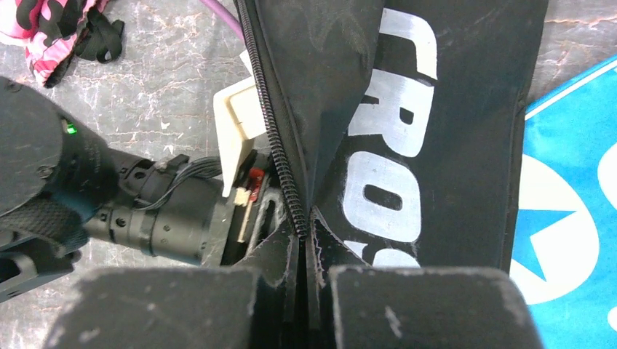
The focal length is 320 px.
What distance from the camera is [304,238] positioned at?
3.93 inches

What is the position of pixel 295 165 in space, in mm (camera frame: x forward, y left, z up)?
(121, 5, 4)

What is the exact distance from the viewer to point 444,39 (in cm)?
22.1

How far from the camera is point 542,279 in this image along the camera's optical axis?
202 mm

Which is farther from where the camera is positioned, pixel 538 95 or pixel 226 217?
pixel 538 95

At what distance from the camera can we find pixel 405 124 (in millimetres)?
224

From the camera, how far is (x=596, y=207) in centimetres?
19.1

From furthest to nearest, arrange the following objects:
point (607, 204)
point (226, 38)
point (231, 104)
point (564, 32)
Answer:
point (226, 38) > point (564, 32) > point (607, 204) > point (231, 104)

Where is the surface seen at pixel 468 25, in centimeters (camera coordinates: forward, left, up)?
(21.9, -11.3, 10.5)

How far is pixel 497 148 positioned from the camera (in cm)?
21.0

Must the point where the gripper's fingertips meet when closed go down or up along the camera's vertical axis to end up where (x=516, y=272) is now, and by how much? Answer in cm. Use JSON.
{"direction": "down", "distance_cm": 4.8}

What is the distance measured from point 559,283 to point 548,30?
0.563 ft

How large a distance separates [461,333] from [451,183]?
0.673ft

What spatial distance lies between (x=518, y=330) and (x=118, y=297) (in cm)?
4.0

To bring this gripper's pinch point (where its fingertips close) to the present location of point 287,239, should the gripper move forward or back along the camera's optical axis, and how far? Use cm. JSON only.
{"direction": "back", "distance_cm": 5.1}

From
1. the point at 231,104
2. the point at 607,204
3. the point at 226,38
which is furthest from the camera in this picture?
the point at 226,38

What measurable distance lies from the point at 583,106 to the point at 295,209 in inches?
7.90

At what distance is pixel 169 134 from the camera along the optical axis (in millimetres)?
318

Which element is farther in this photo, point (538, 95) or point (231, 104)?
point (538, 95)

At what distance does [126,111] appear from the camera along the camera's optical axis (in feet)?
1.098

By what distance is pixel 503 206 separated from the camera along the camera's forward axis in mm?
208

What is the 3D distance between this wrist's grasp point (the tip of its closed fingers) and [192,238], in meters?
0.074

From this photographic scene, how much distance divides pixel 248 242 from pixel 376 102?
0.443 ft

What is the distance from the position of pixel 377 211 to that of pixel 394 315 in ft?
0.664

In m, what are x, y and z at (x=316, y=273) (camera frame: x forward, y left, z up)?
(0.074, -0.002, -0.023)

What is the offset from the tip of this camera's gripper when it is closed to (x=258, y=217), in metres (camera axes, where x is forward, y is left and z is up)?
(0.015, 0.024, -0.005)

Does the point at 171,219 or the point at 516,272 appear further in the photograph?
the point at 516,272
